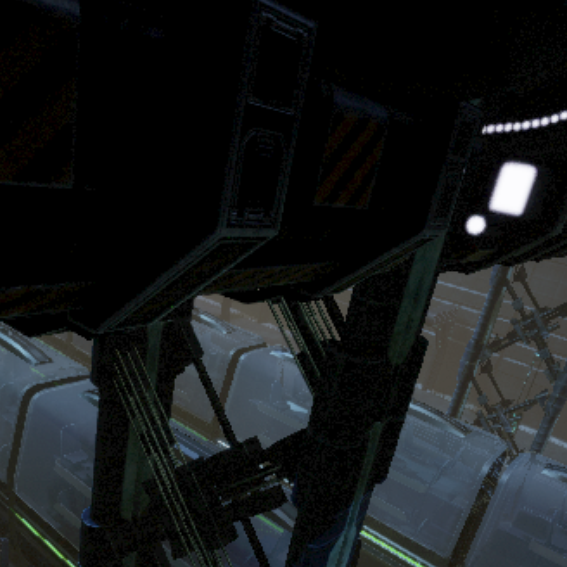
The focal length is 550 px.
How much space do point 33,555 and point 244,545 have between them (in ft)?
19.6

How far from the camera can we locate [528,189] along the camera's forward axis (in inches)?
167

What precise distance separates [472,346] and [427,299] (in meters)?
13.5

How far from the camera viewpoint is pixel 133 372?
5.28m

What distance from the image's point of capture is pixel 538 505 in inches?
832

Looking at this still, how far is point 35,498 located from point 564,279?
25.4 metres

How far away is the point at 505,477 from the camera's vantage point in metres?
12.9

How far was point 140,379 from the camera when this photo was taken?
5299mm

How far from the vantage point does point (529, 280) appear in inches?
1144

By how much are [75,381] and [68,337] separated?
918cm

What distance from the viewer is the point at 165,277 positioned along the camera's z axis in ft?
5.10

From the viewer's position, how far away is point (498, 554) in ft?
49.7

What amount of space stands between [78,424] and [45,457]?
114cm

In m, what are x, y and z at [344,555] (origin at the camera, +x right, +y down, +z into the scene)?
(0.54, 2.42, 4.59)

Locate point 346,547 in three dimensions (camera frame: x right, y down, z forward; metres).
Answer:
(0.55, 2.32, 4.55)

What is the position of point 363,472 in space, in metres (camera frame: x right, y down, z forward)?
(0.66, 1.58, 4.40)

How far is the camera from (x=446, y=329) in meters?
30.0
